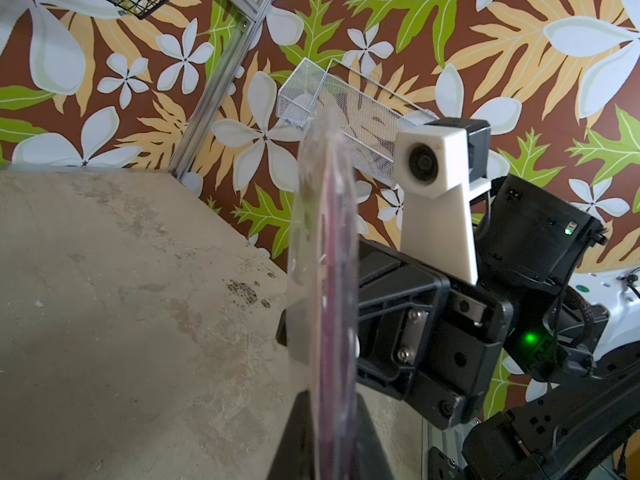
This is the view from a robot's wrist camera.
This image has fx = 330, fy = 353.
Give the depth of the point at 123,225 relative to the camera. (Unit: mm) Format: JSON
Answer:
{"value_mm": 534}
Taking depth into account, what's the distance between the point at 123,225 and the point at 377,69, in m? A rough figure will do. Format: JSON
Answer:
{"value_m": 0.54}
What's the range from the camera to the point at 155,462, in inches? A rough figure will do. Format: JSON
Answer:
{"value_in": 12}
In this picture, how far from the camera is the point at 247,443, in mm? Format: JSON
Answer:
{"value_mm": 372}
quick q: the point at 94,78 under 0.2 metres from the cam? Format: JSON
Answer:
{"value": false}
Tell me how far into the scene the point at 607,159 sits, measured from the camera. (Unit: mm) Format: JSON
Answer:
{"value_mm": 567}
